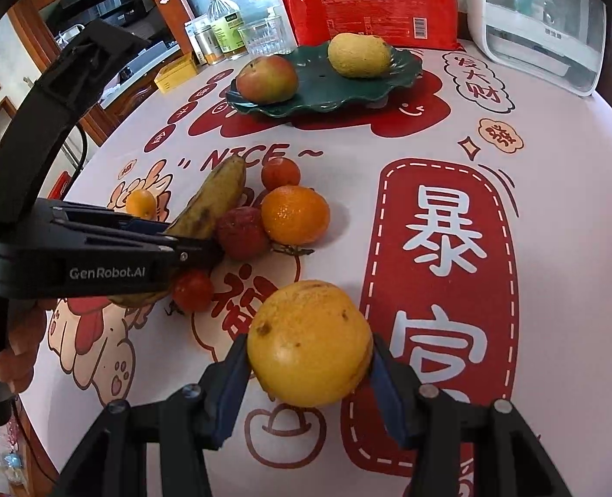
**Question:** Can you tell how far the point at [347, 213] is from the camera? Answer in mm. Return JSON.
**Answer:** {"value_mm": 174}

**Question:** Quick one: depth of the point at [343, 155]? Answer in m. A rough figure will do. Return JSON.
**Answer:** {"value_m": 0.21}

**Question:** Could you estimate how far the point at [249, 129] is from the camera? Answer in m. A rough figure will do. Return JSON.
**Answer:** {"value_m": 0.26}

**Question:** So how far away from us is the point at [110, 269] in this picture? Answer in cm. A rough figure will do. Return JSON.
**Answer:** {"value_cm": 8}

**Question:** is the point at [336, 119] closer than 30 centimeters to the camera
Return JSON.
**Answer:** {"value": true}

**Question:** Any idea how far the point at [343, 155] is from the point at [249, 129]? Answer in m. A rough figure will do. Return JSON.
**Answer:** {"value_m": 0.12}

